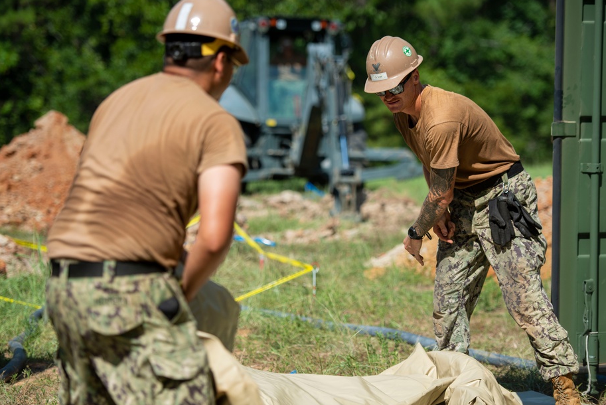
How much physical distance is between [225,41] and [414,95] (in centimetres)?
272

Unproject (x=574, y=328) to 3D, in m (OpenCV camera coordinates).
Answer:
(1.47, 0.68, 7.87)

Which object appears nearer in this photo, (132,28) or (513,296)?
(513,296)

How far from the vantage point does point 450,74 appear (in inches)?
1915

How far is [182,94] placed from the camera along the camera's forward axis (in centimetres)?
438

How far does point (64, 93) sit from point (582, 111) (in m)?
32.8

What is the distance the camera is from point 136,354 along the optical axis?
165 inches

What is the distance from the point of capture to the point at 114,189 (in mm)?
4295

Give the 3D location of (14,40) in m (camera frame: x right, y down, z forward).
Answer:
(-8.01, -4.50, 40.38)

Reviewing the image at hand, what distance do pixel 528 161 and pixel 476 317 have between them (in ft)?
112

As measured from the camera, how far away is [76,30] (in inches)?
1631

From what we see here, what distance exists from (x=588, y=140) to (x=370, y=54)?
1353 mm

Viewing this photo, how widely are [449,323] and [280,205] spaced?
17335 mm

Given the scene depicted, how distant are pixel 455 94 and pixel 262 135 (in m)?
21.6

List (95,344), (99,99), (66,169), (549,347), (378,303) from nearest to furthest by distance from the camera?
(95,344)
(549,347)
(378,303)
(66,169)
(99,99)

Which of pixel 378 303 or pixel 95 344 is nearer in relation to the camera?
pixel 95 344

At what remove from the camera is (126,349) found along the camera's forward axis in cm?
422

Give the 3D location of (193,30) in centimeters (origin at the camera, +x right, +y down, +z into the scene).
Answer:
(-34, -53, 450)

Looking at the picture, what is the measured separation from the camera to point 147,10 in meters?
39.9

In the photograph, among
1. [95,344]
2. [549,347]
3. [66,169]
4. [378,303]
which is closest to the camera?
[95,344]

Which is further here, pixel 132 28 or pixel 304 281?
pixel 132 28

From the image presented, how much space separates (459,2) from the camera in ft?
150

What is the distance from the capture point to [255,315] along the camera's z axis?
11.2 meters
